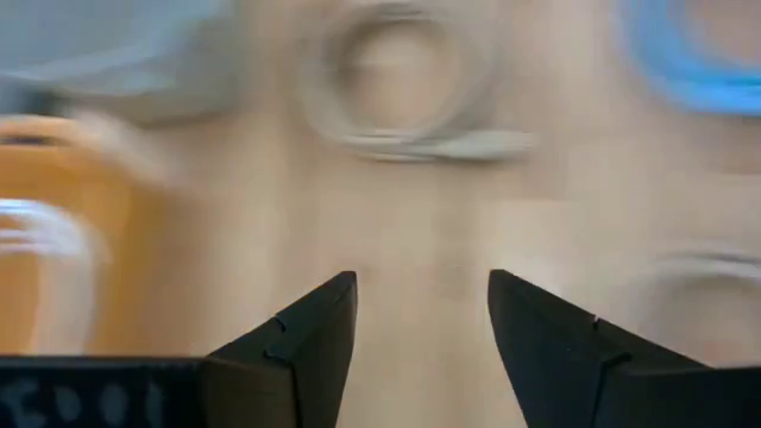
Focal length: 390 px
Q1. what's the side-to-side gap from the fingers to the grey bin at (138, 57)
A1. 174 millimetres left

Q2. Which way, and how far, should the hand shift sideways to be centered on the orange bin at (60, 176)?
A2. 271 millimetres left

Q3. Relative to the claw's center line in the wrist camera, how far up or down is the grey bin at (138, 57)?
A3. 69 millimetres up

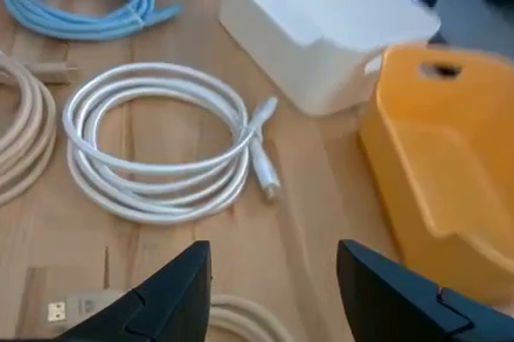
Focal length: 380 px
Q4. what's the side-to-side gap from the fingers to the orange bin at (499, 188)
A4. 217 millimetres right

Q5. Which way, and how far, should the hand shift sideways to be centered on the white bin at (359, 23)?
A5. 106 millimetres right

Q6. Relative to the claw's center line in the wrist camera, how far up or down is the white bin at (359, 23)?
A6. 89 millimetres up

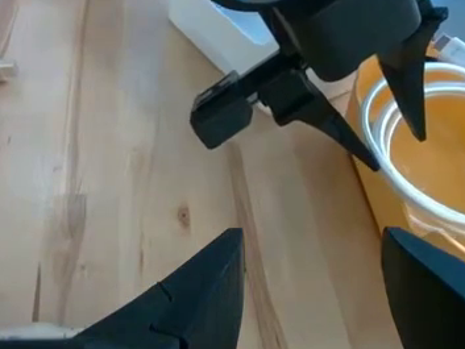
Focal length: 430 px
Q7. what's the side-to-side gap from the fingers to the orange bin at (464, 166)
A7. 151 millimetres right

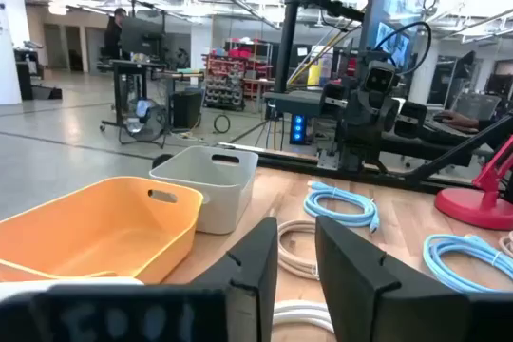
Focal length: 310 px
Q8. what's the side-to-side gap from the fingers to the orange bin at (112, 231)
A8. 226 millimetres left

